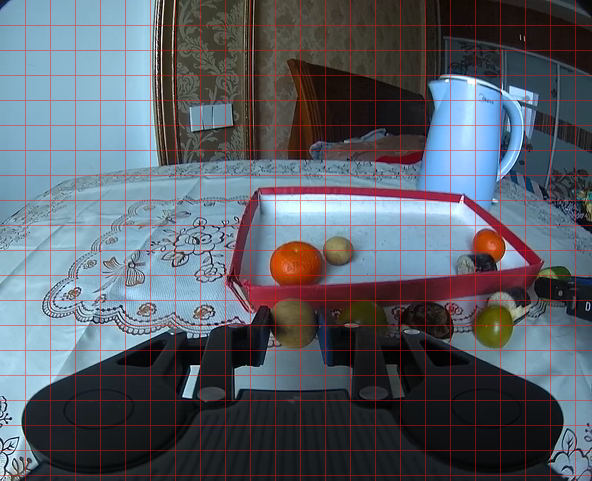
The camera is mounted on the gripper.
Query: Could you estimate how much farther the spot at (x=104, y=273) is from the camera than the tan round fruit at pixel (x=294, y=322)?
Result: 10cm
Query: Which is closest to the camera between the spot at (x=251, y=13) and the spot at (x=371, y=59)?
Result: the spot at (x=251, y=13)
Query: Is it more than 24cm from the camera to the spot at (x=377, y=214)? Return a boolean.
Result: true
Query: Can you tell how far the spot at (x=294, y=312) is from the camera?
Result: 14cm
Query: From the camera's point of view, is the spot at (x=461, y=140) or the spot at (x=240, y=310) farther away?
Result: the spot at (x=461, y=140)
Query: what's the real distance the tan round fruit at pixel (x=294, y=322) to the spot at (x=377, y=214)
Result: 26cm
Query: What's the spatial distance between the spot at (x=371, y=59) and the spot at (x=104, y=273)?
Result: 193cm
